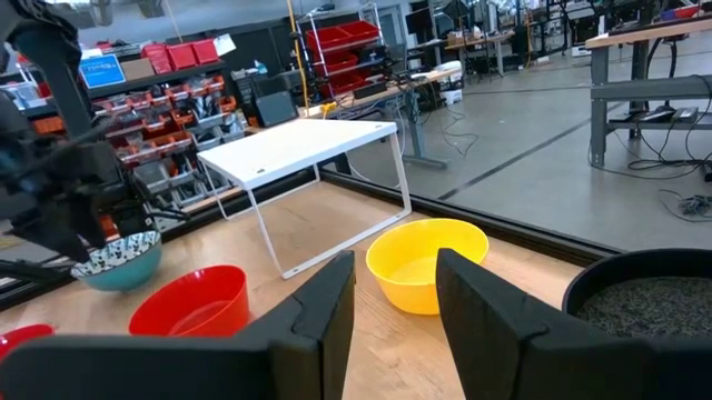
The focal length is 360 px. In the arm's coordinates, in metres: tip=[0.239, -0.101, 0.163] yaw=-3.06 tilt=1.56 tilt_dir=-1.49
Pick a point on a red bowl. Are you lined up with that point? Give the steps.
Red bowl: pixel (198, 306)
Spot straight below the gripper: below the image
Gap right in the image ~ -0.246 m
Gap up in the image ~ 0.259 m
Image right, in the arm's axes = (cos(yaw), sin(yaw)) = (cos(-3.06), sin(-3.06)) = (-0.997, -0.082)
Image up, in the arm's axes = (-sin(yaw), cos(yaw)) = (0.082, -0.997)
Move = gap right * image right + gap up * image up = -0.246 * (-0.997, -0.082) + 0.259 * (0.082, -0.997) = (0.267, -0.238) m
Goal = tip + move = (0.239, -0.101) + (0.267, -0.238) = (0.506, -0.339) m
Distance to move = sqrt(0.267**2 + (-0.238)**2) = 0.358 m
Lined up (within 0.02 m)? 0.358 >= 0.02, so no
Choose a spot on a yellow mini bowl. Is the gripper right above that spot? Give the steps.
Yellow mini bowl: pixel (402, 257)
Spot straight below the gripper: below the image
Gap right in the image ~ 0.001 m
Gap up in the image ~ 0.261 m
Image right, in the arm's axes = (cos(yaw), sin(yaw)) = (cos(-3.06), sin(-3.06)) = (-0.997, -0.082)
Image up, in the arm's axes = (-sin(yaw), cos(yaw)) = (0.082, -0.997)
Move = gap right * image right + gap up * image up = 0.001 * (-0.997, -0.082) + 0.261 * (0.082, -0.997) = (0.020, -0.260) m
Goal = tip + move = (0.239, -0.101) + (0.020, -0.260) = (0.259, -0.361) m
Distance to move = sqrt(0.020**2 + (-0.260)**2) = 0.261 m
Lined up (within 0.02 m)? 0.261 >= 0.02, so no
